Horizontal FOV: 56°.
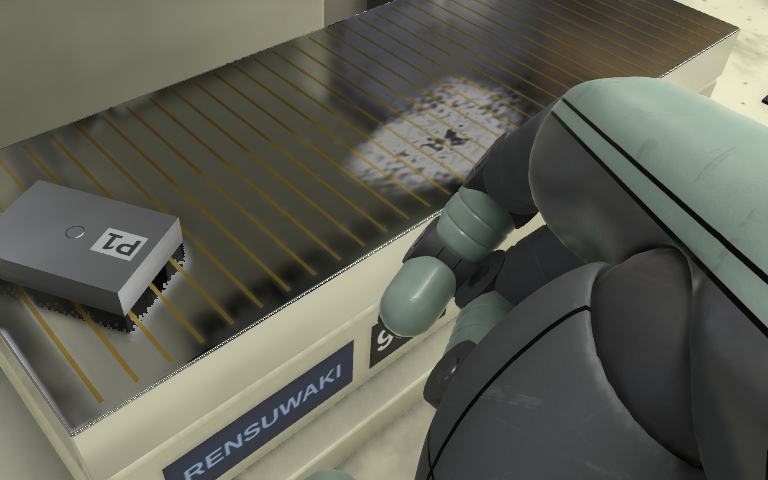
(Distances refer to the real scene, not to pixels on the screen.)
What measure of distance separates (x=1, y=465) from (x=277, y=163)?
16.9cm

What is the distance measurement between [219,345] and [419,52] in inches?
8.35

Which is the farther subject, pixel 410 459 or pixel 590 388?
pixel 410 459

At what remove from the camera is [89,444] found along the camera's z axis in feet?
0.730

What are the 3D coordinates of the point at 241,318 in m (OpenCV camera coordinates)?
(-0.049, 0.027, 0.250)

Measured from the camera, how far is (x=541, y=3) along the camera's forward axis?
1.436 ft

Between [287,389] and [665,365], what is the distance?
21.9cm

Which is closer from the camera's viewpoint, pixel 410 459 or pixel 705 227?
pixel 705 227

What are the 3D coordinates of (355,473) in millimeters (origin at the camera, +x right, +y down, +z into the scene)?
(-13, 105, 326)

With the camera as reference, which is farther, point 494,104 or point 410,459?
point 494,104

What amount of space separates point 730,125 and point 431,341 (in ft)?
0.861

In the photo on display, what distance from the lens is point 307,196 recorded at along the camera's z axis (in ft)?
0.979

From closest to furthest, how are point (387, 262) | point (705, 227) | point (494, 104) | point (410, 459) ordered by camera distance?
1. point (705, 227)
2. point (387, 262)
3. point (410, 459)
4. point (494, 104)

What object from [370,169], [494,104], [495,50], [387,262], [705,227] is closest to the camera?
[705,227]

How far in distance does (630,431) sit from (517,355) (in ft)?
0.056

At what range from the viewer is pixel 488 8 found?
42.9 cm

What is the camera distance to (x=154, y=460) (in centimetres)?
25.1

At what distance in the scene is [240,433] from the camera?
0.281m

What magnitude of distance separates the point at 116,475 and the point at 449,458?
0.178m

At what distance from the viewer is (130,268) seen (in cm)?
24.8

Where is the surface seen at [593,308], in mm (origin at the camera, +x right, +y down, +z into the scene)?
(27, 9, 95)

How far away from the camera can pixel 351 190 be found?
303mm

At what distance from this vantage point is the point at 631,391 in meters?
0.087
